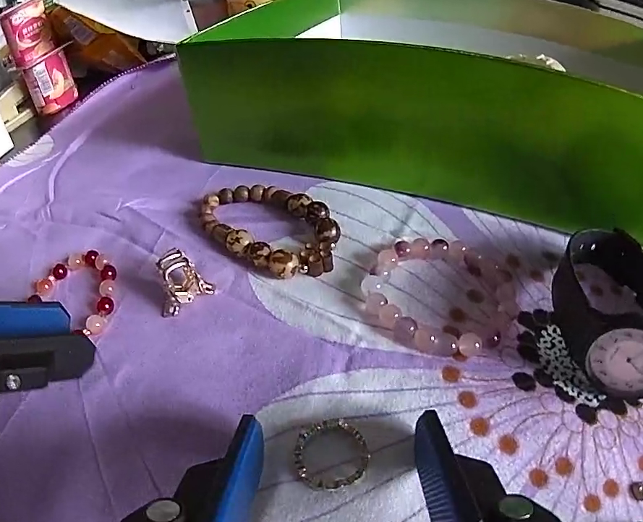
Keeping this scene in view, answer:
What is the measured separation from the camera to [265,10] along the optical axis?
0.255 meters

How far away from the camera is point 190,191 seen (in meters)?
0.226

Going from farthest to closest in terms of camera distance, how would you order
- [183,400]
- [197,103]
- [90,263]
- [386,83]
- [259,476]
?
[197,103], [90,263], [386,83], [183,400], [259,476]

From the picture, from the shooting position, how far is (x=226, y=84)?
202mm

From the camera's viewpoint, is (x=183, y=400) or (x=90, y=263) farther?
(x=90, y=263)

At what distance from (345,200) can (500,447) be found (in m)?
0.130

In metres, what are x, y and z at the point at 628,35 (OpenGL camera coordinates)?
(0.227, 0.181, -0.247)

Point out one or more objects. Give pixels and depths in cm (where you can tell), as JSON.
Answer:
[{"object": "gold charm", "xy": [179, 280], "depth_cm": 16.8}, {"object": "small gold ring", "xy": [332, 455]}, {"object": "pink bracelet", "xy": [435, 298]}, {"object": "brown bead bracelet", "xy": [269, 236]}, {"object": "black watch", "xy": [631, 319], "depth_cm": 10.7}, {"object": "green box", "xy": [457, 124], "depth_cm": 16.9}]

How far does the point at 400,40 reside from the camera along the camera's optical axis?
0.342 meters

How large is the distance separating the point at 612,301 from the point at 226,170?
0.199 m

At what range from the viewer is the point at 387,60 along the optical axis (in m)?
0.163

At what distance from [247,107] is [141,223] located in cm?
7.7

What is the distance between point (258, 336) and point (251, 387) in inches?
0.81

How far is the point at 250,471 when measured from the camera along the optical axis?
10.2 centimetres

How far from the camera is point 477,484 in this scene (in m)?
0.081

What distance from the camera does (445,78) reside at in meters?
0.158

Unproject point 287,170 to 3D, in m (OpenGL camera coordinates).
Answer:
(-0.018, 0.047, -0.226)

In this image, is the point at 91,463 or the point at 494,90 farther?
the point at 494,90
